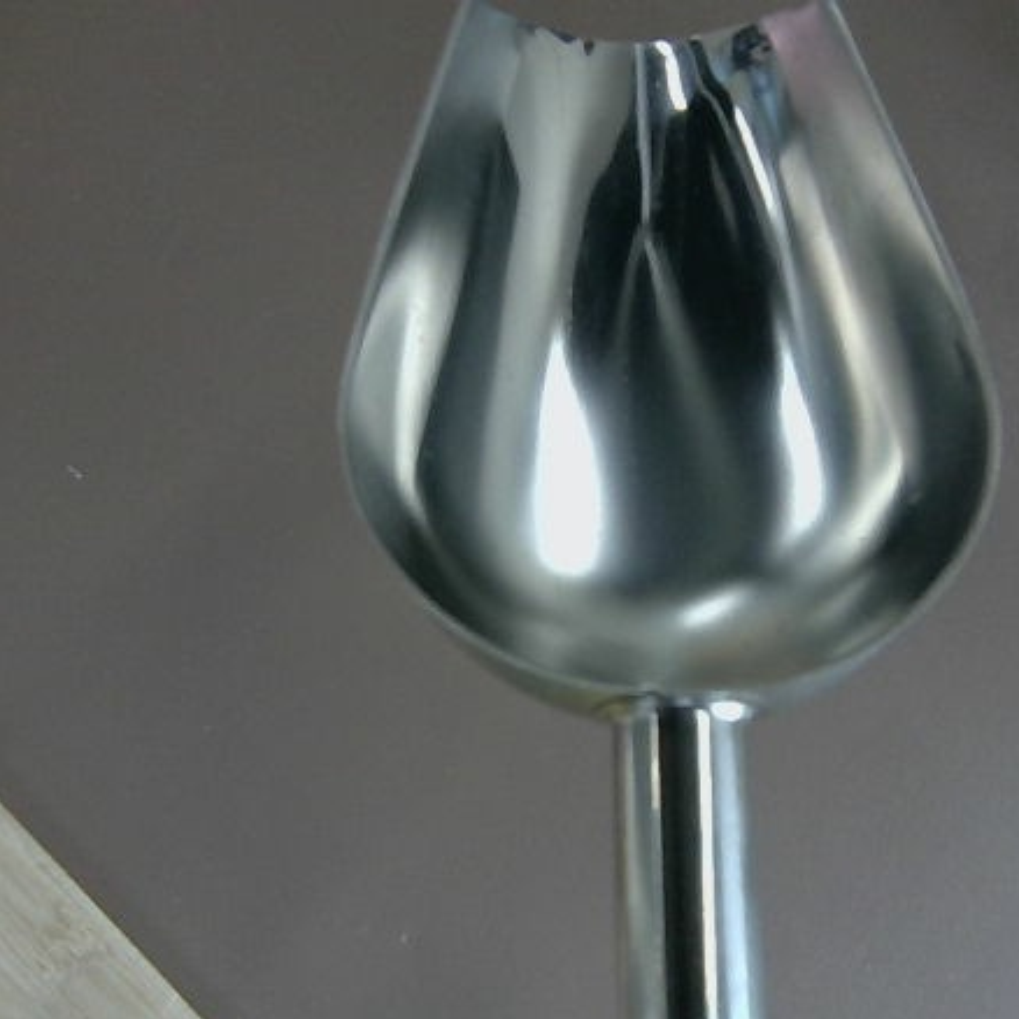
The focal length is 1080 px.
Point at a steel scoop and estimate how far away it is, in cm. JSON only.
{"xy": [671, 405], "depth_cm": 13.3}
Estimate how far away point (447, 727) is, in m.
0.36
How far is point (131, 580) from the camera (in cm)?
36.1
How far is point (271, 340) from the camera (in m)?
0.37
